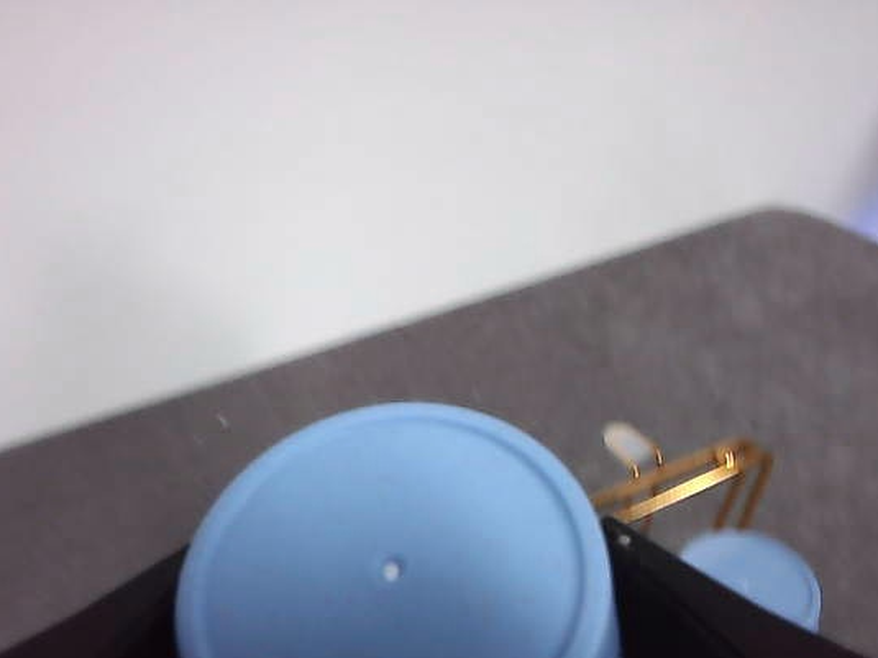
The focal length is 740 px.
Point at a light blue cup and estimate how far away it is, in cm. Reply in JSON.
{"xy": [397, 611], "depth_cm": 9.2}
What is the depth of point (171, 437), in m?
0.64
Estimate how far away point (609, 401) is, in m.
0.66
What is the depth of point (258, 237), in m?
0.61
